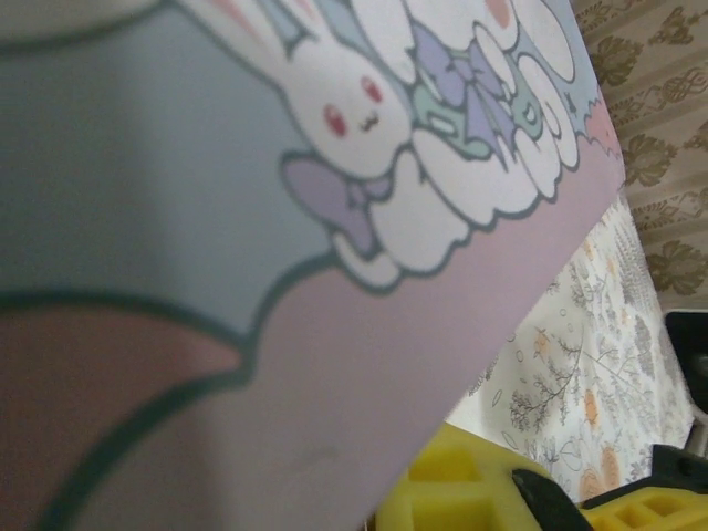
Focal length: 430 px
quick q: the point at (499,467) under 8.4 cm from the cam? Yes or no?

Yes.

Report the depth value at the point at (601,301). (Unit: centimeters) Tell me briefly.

Measured from the camera, the point at (601,301) is 32.8 cm away.

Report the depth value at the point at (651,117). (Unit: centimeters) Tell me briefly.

The point at (651,117) lies at roughly 53.5 cm from the camera.

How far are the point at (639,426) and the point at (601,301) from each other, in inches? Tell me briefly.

Going straight from the point at (639,426) to the point at (601,301) covers 3.8 in.

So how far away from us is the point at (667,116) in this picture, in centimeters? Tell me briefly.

Seen from the camera, the point at (667,116) lies at a depth of 52.4 cm.

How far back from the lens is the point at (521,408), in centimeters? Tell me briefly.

Relative to the camera, the point at (521,408) sits at a depth of 19.4 cm.

